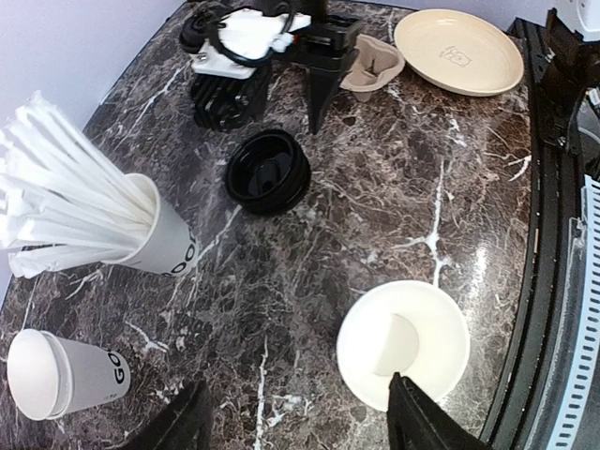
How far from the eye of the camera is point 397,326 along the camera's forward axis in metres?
0.286

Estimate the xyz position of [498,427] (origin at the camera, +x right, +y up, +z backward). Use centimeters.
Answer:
(20.6, -20.1, -23.1)

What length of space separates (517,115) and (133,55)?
714 millimetres

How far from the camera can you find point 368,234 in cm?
32.9

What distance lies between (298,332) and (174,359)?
142mm

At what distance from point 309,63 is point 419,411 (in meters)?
0.203

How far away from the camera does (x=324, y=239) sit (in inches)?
13.25

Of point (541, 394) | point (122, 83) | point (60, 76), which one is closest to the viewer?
point (541, 394)

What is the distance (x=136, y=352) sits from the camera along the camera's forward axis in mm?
328

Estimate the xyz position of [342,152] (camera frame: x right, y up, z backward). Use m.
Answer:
(0.059, 0.087, -0.370)

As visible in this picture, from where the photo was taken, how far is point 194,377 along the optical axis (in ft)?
1.007

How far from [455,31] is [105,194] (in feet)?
1.772

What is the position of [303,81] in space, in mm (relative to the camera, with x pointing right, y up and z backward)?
(16, 204, -423)

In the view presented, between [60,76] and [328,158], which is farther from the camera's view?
[60,76]

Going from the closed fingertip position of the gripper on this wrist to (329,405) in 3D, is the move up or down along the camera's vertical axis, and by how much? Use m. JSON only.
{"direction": "down", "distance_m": 0.118}

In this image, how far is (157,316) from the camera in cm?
33.9

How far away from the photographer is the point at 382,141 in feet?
1.202

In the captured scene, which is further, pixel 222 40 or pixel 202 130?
pixel 202 130

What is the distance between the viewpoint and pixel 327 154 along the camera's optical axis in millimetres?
372

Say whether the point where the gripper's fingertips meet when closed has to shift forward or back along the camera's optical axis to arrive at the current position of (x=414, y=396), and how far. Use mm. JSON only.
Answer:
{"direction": "back", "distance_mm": 18}

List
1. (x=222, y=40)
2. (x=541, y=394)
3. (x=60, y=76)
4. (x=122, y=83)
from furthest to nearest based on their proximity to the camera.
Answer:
(x=122, y=83), (x=60, y=76), (x=541, y=394), (x=222, y=40)

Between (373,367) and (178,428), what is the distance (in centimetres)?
25.0

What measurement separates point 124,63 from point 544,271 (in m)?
0.788

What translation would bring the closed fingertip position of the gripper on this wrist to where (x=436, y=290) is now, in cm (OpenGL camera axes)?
(9.1, 1.2, -10.0)

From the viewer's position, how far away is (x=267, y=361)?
301mm

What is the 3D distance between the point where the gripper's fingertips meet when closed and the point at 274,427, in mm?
235

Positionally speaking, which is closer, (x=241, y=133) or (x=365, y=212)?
(x=365, y=212)
